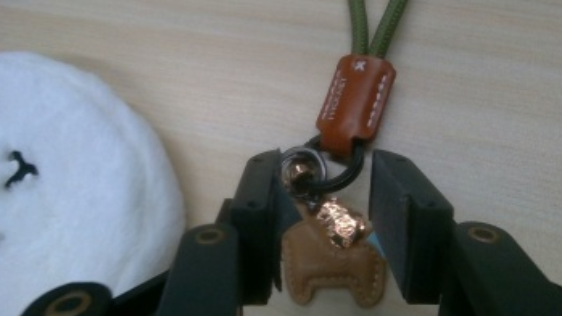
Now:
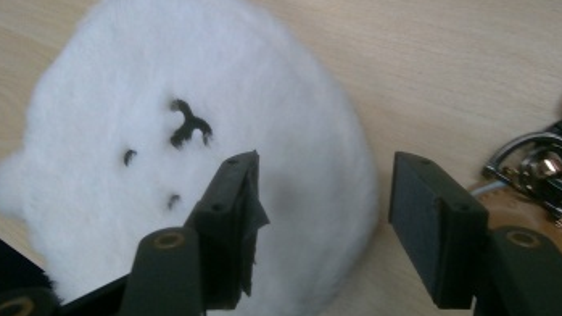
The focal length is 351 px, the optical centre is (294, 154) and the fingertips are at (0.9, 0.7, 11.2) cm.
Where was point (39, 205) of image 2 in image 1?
out of view
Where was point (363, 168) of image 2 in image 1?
[162, 188]
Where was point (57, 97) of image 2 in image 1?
out of view
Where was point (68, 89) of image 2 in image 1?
out of view
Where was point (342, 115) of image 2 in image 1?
[145, 147]
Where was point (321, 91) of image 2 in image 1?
[128, 130]
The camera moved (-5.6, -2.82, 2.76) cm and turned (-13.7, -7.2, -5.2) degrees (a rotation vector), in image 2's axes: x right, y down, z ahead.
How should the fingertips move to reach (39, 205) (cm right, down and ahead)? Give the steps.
Same point in image 1: out of view, so can't triangulate
Estimated depth ≈ 16.3 cm
Right of the camera = (x - centre x) * depth / focal length = (39 - 294) * 16.3 / 351 = -11.8 cm
Down from the camera = (y - centre y) * depth / focal length = (205 - 154) * 16.3 / 351 = 2.4 cm
From the fingertips = (right, down, depth) - fingertips = (-11.8, 2.4, 16.3) - (0.9, 0.7, 11.2) = (-12.7, 1.7, 5.1) cm
Is that point where the fingertips would close? no
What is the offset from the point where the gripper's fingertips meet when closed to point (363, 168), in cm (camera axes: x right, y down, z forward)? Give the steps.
Same point in image 1: (162, 188)
Lens distortion: small
Without the rotation = (162, 188) rotated by (13.7, 7.2, 5.2) degrees = (211, 94)
Disparity in x = 211 - 363 = -152 px
Pixels from centre = 211 - 294 = -83 px
Depth = (focal length * move right - pixels from centre * move ahead) / disparity = (351 * (-5.6) - (-83) * 2.76) / (-152) = (-1965.6 - (-229.08)) / (-152) = -1736.52 / (-152) = 11.4 cm
Right of the camera = (x - centre x) * depth / focal length = (363 - 294) * 11.4 / 351 = 2.2 cm
Down from the camera = (y - centre y) * depth / focal length = (168 - 154) * 11.4 / 351 = 0.5 cm
From the fingertips = (right, down, depth) - fingertips = (2.2, 0.5, 11.4) - (0.9, 0.7, 11.2) = (1.3, -0.2, 0.2) cm
Is that point where the fingertips would close? yes
